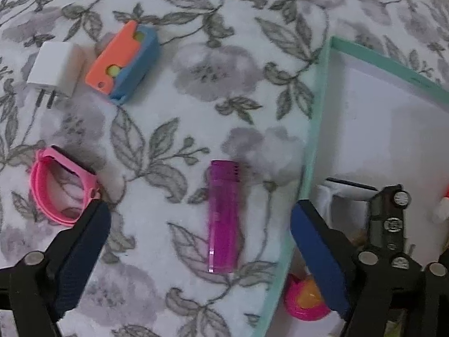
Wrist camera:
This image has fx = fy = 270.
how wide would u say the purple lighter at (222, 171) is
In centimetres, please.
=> 2.1 centimetres
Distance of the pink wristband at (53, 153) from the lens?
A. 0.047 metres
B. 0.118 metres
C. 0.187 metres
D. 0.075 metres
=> C
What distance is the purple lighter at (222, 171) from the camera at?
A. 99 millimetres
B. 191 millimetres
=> B
